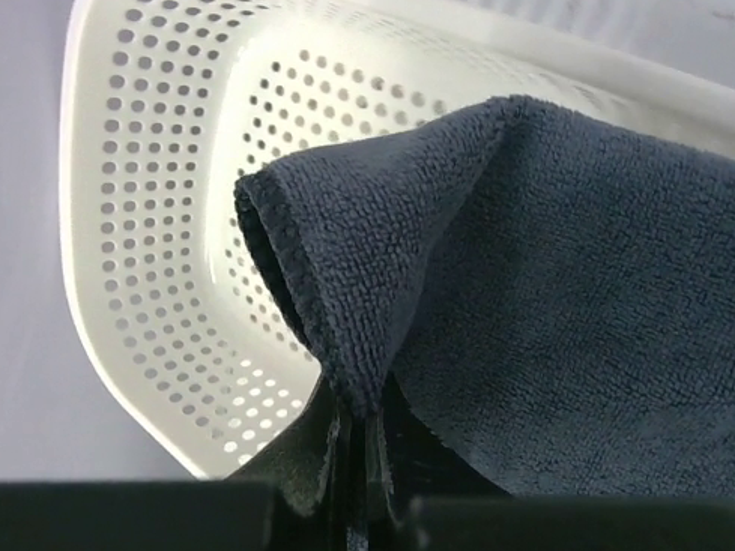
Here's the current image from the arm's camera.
Which one is farther, camera-wise: point (292, 382) or point (692, 212)? -> Point (292, 382).
Estimate how far from the lens point (194, 298) is. -> Approx. 375 millimeters.
I'd like the distance from the camera to point (105, 293). -> Approx. 341 millimeters.
whats closer to the camera point (582, 8) or point (21, 57) -> Point (582, 8).
Find the depth of point (182, 433). -> Approx. 313 millimeters.
Tell me how far it is between point (182, 433) and point (582, 8). -> Approx. 274 millimeters.
